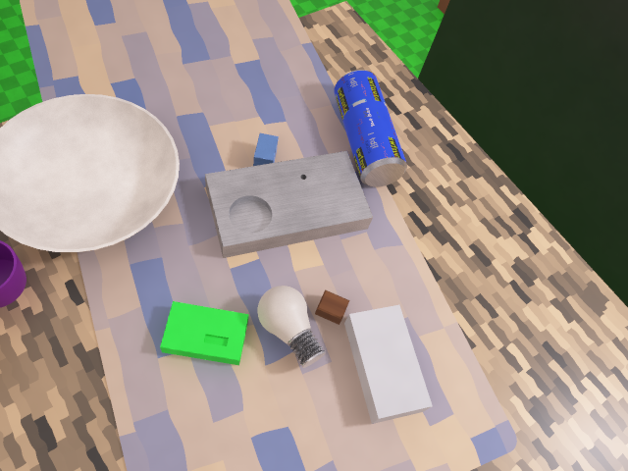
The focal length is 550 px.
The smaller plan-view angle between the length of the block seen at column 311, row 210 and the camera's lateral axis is 17 deg.
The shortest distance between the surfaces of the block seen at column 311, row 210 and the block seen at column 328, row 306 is 6.3 cm.
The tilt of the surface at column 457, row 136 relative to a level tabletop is 0 deg.
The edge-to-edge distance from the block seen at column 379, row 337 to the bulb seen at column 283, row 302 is 3.1 cm.
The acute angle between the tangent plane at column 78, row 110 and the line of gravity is 38 deg.
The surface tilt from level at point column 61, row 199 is 0 deg.
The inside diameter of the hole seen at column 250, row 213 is 4.4 cm.
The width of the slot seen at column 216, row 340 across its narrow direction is 0.8 cm.
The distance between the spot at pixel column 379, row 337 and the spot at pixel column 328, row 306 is 5.6 cm.
